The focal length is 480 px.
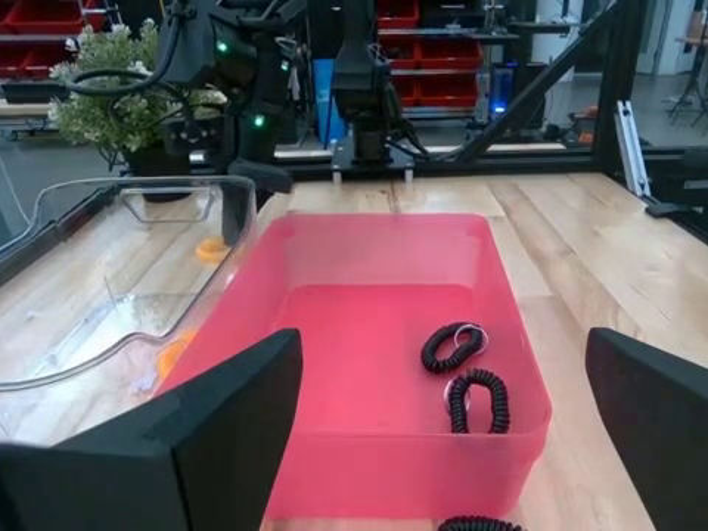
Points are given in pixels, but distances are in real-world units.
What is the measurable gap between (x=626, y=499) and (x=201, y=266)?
43.4 centimetres

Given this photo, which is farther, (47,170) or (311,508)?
(47,170)

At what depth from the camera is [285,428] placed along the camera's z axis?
96mm

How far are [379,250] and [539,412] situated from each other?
0.830 ft

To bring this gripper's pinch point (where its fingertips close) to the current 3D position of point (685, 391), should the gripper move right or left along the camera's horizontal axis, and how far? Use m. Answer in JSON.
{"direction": "right", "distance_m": 0.031}

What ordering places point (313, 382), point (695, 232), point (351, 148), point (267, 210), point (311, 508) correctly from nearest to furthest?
point (311, 508)
point (313, 382)
point (695, 232)
point (267, 210)
point (351, 148)

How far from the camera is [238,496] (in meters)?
0.077

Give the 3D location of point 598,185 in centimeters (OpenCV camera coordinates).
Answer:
(36.4, -12.0, 67.6)

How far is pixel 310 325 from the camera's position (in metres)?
0.405

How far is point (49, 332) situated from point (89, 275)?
106 millimetres

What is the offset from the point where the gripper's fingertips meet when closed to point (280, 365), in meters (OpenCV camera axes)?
(-0.036, -0.001, -0.014)

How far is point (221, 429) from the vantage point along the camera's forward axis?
7.1 centimetres

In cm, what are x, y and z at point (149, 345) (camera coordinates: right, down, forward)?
(-16.1, 6.4, 39.7)

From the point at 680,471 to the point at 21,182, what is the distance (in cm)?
374.6

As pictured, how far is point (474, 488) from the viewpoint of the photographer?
227mm

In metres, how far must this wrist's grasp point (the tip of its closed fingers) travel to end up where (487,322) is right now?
0.271

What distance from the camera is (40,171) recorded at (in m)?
3.290

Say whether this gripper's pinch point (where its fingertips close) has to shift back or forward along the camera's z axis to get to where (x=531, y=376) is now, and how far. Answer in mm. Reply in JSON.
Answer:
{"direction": "forward", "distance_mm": 126}

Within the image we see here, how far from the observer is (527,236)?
53.1 centimetres

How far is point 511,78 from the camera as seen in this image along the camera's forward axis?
14.063 feet

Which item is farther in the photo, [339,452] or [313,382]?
[313,382]

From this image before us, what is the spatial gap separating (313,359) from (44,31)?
4.369 meters

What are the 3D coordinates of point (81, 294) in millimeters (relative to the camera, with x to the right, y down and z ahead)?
(-259, 28, 485)

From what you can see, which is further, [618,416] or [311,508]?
[311,508]

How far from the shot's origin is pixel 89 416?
330mm

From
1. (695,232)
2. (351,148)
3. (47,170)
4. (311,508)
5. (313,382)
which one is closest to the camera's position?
(311,508)

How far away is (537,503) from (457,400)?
0.242ft
